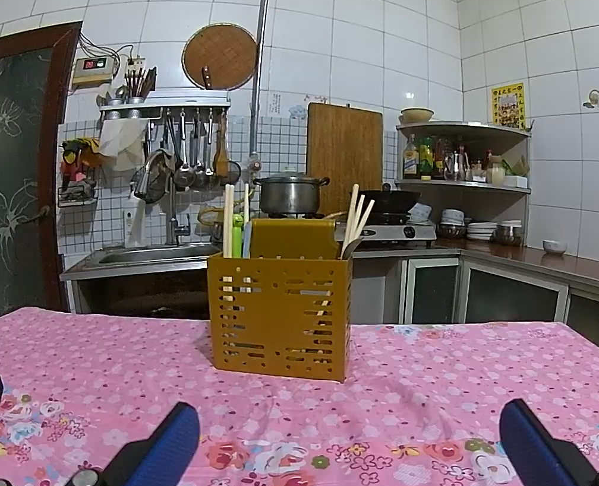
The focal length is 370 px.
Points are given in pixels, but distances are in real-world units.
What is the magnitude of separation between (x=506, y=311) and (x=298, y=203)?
0.923 m

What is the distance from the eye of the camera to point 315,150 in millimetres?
1787

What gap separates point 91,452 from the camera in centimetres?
22.6

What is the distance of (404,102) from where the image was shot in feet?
6.462

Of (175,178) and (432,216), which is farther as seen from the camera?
(432,216)

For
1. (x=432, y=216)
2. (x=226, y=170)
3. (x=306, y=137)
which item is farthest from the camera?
(x=432, y=216)

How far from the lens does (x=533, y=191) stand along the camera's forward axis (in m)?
1.653

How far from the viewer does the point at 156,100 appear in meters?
1.439

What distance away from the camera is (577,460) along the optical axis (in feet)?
0.179

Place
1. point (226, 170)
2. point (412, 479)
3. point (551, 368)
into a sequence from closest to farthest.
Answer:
point (412, 479) → point (551, 368) → point (226, 170)

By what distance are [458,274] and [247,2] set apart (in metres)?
1.702

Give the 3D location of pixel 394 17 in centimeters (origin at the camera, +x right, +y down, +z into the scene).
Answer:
(51.8, -141.2, 189.0)

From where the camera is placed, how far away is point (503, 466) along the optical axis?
201 mm

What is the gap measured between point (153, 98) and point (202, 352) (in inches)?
55.41

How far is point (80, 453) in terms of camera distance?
0.734 feet

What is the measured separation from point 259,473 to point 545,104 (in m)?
2.075

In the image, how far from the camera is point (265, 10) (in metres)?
1.618

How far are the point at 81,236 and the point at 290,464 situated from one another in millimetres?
1595

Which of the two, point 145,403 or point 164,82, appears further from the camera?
point 164,82

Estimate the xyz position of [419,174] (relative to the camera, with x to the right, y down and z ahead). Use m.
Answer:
(0.641, -0.385, 1.896)

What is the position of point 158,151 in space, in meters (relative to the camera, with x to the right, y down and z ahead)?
(-0.550, -0.365, 1.321)

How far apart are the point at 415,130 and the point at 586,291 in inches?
50.58

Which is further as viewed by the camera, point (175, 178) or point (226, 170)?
point (226, 170)
